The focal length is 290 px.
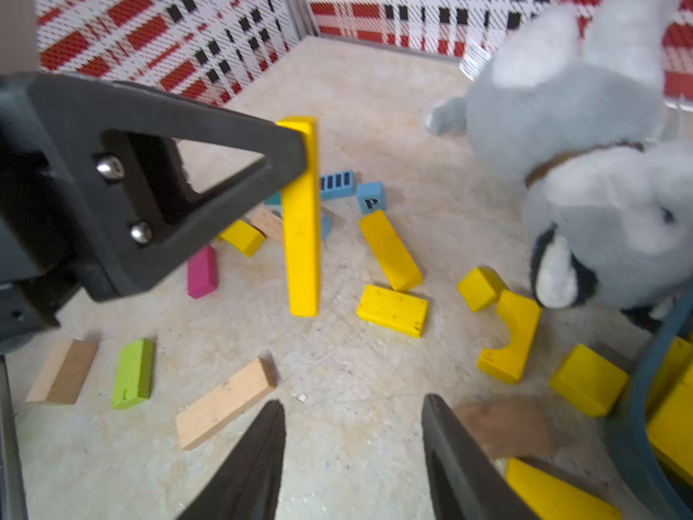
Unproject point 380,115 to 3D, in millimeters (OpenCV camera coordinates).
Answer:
(51, -200, 427)

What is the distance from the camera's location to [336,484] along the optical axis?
0.739 feet

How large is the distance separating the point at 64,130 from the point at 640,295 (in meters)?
0.292

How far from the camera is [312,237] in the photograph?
137mm

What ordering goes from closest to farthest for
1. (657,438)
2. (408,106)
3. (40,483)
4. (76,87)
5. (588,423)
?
(76,87) → (657,438) → (588,423) → (40,483) → (408,106)

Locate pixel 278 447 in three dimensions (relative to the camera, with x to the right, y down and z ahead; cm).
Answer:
(-2.1, 5.5, 9.2)

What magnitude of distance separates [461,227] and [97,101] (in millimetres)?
293

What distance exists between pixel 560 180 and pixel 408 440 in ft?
0.700

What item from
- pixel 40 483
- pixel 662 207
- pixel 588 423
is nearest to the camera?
pixel 662 207

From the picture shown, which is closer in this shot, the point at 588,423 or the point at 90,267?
the point at 90,267

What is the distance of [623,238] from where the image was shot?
6.97 inches

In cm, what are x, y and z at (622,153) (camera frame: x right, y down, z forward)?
(18.4, -6.6, 19.0)

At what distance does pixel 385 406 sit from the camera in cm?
24.2

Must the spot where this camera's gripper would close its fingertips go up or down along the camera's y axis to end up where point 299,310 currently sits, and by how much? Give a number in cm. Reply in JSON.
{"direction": "up", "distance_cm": 2.3}

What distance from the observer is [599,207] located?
0.610ft

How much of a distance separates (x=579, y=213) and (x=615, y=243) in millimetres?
26

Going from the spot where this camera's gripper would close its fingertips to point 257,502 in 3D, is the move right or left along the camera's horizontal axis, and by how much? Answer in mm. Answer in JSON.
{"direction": "left", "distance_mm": 26}

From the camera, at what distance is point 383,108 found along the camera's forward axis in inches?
17.03

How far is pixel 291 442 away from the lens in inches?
9.75

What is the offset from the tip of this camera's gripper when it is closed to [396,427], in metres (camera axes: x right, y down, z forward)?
(0.039, 0.075, 0.137)

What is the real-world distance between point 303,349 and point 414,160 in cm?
25.0

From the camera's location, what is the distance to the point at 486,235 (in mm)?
292

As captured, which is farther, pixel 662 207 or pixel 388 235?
pixel 388 235

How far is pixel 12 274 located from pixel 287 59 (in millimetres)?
641

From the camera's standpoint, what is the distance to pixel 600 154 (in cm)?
19.6

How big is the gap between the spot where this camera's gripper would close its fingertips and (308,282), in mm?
70

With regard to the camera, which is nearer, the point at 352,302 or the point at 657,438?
the point at 657,438
